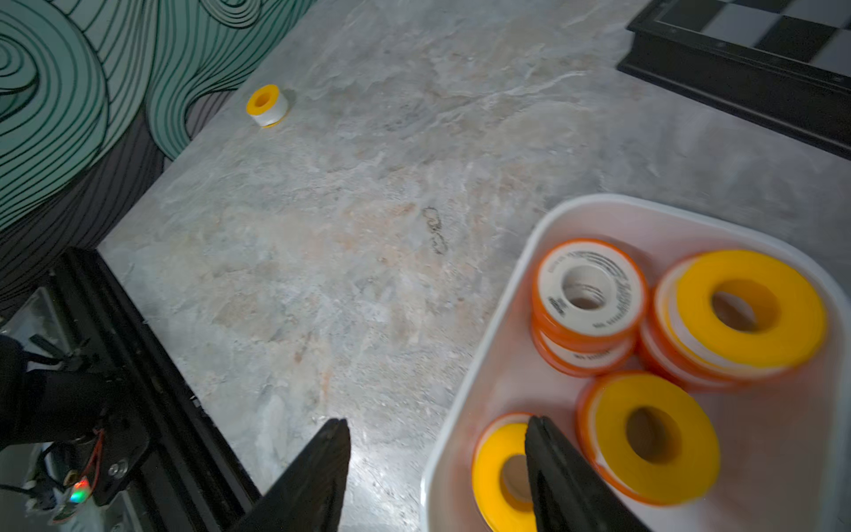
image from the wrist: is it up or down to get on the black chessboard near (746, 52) up
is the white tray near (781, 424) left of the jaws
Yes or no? no
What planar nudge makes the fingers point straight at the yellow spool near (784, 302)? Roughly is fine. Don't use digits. right by eighteen centimetres; up by zero centimetres
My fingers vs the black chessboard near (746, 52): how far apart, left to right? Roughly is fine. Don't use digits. right by twenty-six centimetres
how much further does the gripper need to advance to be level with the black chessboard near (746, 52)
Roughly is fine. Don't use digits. twenty-three centimetres
